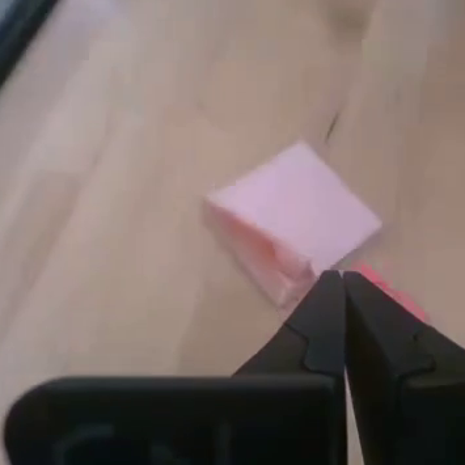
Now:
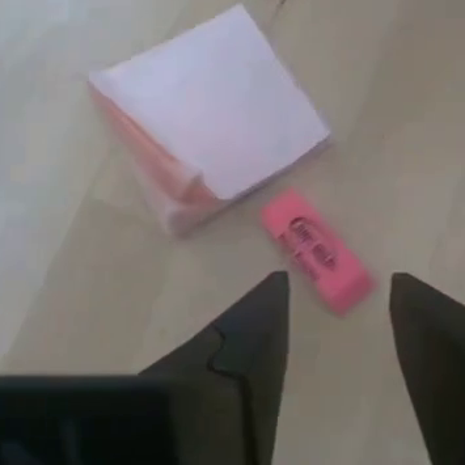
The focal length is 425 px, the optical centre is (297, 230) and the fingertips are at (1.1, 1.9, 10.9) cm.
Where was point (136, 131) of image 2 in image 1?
[254, 232]
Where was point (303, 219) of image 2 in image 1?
[376, 283]
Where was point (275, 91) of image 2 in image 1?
[340, 198]
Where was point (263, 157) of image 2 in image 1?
[341, 243]
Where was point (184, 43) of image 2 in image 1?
[271, 171]
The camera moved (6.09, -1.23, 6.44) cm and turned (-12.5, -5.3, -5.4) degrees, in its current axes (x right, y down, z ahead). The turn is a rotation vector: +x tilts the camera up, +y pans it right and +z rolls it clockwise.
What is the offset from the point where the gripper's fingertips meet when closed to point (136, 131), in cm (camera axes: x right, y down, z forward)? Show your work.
Same point in image 1: (254, 232)
Lens distortion: small
Without the rotation = (254, 232) rotated by (12.5, 5.3, 5.4) degrees = (297, 136)
Parallax in x = 297 - 136 = 161 px
Pixels from centre = 297 - 297 = 0 px
Depth = (focal length × move right - pixels from centre × move ahead) / parallax = (425 × 6.09 - 0 × 6.44) / 161 = (2588.25 - 0) / 161 = 2588.25 / 161 = 16.1 cm
Right of the camera = (x - centre x) × depth / focal length = (136 - 297) × 16.1 / 425 = -6.1 cm
Down from the camera = (y - centre y) × depth / focal length = (131 - 230) × 16.1 / 425 = -3.8 cm
Offset = (right, down, depth) - fingertips = (-6.1, -3.8, 16.1) - (1.1, 1.9, 10.9) = (-7.2, -5.7, 5.2) cm
Would the fingertips close on that exact spot? no
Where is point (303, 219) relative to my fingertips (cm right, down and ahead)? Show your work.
Same point in image 1: (376, 283)
Lens distortion: small
Without the rotation = (376, 283) rotated by (12.5, 5.3, 5.4) degrees = (416, 199)
Parallax in x = 416 - 303 = 113 px
Pixels from centre = 416 - 297 = 119 px
Depth = (focal length × move right - pixels from centre × move ahead) / parallax = (425 × 6.09 - 119 × 6.44) / 113 = (2588.25 - 766.36) / 113 = 1821.89 / 113 = 16.1 cm
Right of the camera = (x - centre x) × depth / focal length = (303 - 297) × 16.1 / 425 = 0.2 cm
Down from the camera = (y - centre y) × depth / focal length = (219 - 230) × 16.1 / 425 = -0.4 cm
Offset = (right, down, depth) - fingertips = (0.2, -0.4, 16.1) - (1.1, 1.9, 10.9) = (-0.9, -2.3, 5.2) cm
Would the fingertips close on that exact spot? no
